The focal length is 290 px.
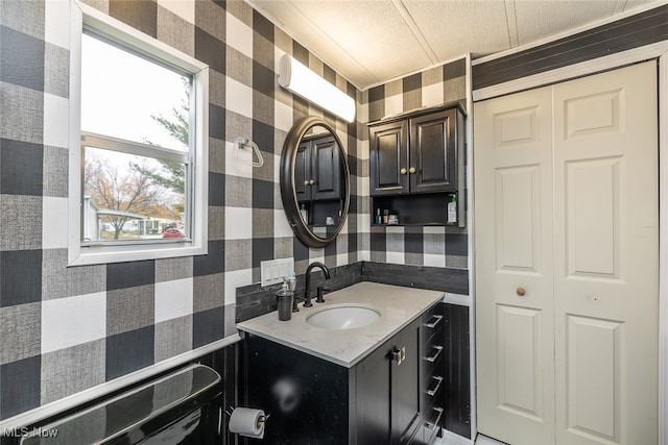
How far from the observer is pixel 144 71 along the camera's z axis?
1133 mm

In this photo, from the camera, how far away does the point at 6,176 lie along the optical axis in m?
0.79

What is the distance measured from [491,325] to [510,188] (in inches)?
35.6

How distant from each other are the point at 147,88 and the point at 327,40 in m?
1.08

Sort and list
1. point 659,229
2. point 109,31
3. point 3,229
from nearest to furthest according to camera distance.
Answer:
point 3,229, point 109,31, point 659,229

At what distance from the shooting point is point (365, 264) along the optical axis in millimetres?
2336

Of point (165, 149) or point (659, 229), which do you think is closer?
point (165, 149)

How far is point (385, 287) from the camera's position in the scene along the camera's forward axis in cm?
213

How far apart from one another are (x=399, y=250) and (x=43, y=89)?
199cm

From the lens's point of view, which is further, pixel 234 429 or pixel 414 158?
pixel 414 158

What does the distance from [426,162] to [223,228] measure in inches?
51.0

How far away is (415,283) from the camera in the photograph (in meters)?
2.09

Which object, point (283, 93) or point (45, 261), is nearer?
point (45, 261)

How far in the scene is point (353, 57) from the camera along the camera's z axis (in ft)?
6.28

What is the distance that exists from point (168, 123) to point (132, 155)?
21cm

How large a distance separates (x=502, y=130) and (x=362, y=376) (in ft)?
5.61

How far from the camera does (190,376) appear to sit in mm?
1100

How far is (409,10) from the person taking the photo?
4.88 feet

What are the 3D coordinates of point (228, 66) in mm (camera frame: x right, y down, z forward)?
(-499, -738, 1352)

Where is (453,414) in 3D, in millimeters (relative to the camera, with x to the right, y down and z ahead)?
(797, 1281, 1913)

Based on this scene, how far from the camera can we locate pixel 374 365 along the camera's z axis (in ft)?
3.84

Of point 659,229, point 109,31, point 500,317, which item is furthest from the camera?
point 500,317

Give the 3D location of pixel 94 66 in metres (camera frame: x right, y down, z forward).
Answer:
(-0.83, -0.54, 1.00)
